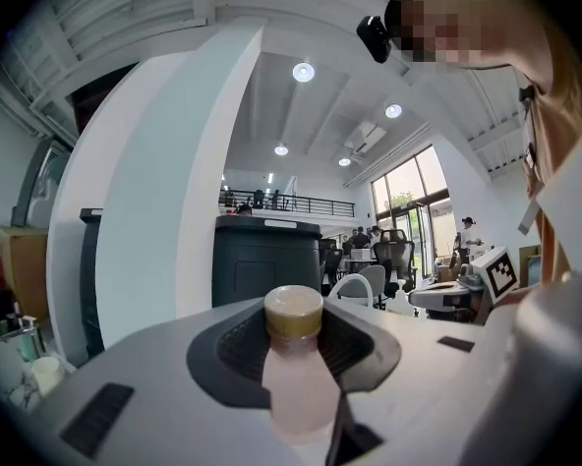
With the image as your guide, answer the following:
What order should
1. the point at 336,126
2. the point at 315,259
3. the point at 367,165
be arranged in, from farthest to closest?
the point at 367,165, the point at 336,126, the point at 315,259

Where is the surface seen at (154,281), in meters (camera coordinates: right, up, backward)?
(-0.235, -0.087, -0.198)

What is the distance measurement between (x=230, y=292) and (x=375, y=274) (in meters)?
1.142

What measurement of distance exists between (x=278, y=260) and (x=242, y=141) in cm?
582.7

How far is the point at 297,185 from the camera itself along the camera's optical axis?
5.757 metres

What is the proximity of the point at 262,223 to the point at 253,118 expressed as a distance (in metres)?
5.209

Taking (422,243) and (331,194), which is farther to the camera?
(331,194)

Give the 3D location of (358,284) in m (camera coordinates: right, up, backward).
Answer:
(0.562, -0.435, -1.155)

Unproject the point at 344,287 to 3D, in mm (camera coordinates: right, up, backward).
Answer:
(461, -474, -1210)

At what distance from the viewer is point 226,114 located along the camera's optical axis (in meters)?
0.371

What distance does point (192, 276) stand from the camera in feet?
0.901

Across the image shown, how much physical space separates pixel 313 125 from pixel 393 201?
13.777ft

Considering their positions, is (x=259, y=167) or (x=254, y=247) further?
(x=259, y=167)

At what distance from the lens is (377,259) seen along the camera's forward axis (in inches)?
70.76

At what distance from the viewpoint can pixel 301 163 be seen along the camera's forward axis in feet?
18.915

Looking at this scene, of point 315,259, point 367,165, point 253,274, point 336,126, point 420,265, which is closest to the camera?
point 253,274

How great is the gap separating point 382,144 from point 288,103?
360.8cm

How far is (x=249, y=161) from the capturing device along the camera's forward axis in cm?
511.2

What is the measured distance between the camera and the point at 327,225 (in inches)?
235.59

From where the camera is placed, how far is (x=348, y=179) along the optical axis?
6365mm

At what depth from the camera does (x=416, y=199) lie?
164.86 inches

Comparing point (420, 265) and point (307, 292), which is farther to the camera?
point (420, 265)

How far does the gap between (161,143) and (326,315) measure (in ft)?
1.338
